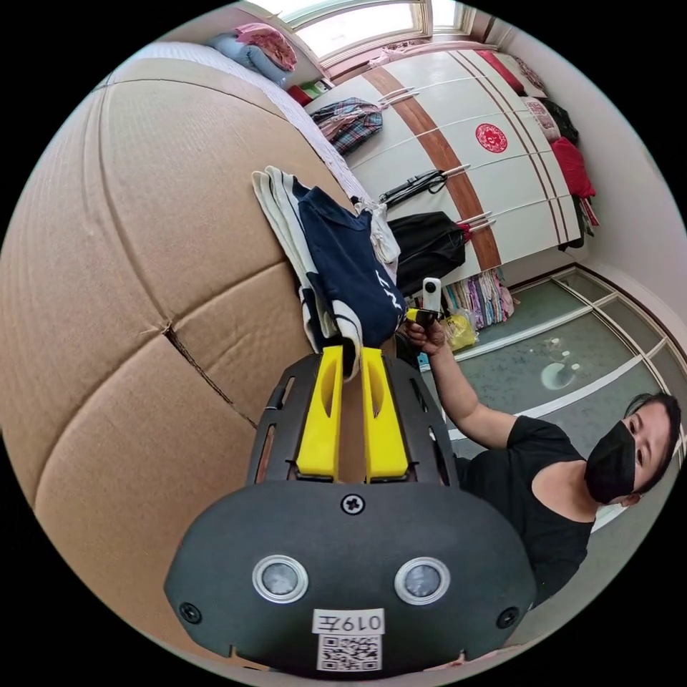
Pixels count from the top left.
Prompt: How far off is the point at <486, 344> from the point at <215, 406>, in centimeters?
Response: About 275.8 cm, straight-line.

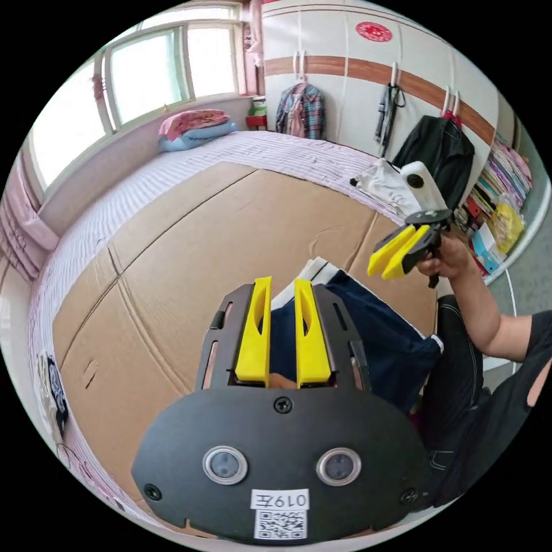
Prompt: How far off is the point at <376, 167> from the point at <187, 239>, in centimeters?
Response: About 97.7 cm, straight-line.

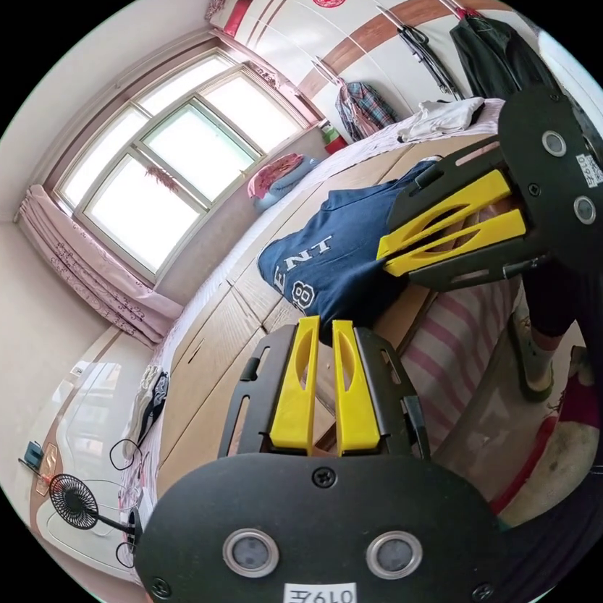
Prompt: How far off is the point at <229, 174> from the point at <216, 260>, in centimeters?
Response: About 126.0 cm, straight-line.

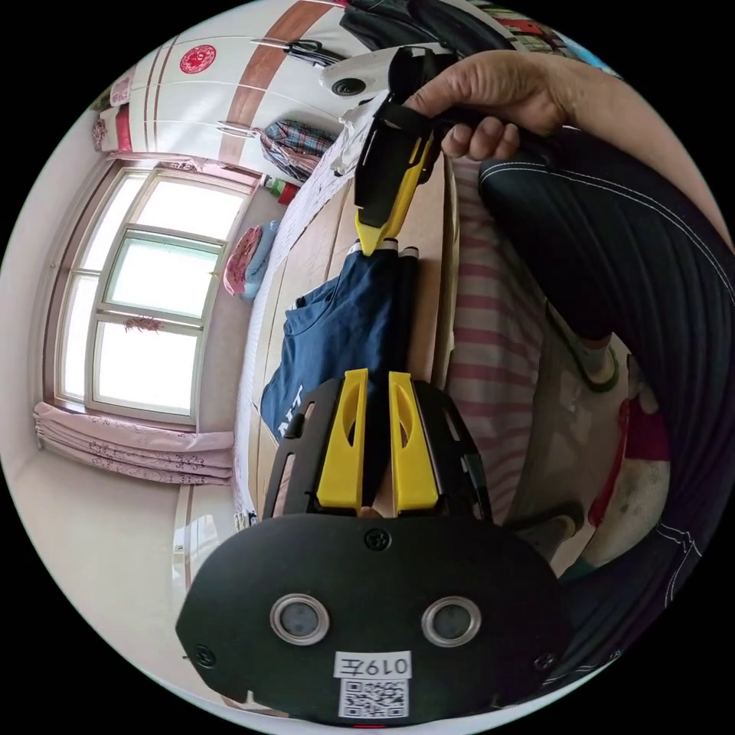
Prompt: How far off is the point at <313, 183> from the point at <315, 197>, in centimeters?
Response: About 29.8 cm, straight-line.

